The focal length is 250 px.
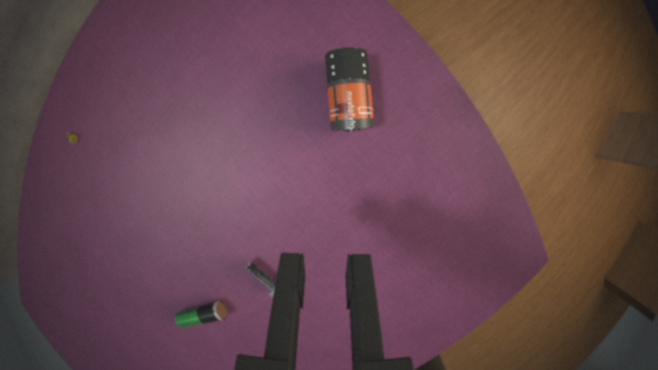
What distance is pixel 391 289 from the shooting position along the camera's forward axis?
23.7 cm

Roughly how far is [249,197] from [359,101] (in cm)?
12.6

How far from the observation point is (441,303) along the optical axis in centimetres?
24.2

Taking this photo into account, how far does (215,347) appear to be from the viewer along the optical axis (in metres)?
0.262

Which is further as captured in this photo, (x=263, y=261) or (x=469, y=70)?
(x=469, y=70)

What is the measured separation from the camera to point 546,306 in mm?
1303

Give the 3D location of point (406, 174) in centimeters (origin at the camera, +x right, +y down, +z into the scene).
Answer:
(6.8, -0.9, 21.4)

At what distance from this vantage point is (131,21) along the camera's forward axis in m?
0.180

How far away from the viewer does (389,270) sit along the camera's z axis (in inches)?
9.17

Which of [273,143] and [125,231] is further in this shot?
[125,231]

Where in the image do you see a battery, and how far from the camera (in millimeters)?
[349, 89], 169 millimeters

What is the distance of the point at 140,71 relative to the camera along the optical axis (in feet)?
0.635

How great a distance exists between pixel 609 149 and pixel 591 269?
109.8 cm

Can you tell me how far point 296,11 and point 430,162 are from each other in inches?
7.08

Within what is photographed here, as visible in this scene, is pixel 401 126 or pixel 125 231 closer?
pixel 401 126

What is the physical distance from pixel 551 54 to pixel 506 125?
645mm

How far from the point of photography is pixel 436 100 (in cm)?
20.0

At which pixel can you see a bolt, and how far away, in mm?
[261,276], 221 mm

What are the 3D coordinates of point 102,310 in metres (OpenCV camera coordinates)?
(-0.379, 0.211, 0.263)
